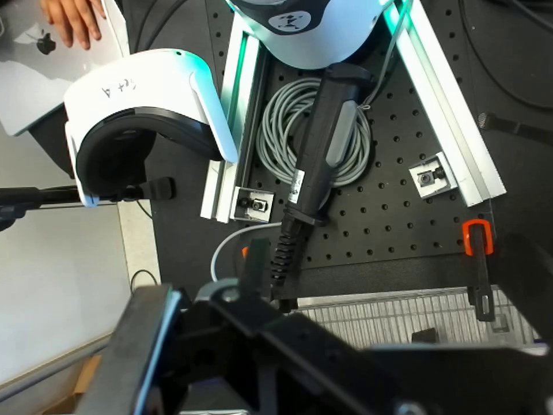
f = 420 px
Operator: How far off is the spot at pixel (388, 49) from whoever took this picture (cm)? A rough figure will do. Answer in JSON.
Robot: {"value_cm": 48}
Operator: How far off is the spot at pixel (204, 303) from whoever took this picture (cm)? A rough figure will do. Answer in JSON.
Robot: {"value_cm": 12}
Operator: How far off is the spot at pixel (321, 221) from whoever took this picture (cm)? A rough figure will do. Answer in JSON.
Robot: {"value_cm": 47}
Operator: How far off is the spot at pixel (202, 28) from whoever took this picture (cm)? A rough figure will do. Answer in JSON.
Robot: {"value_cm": 58}
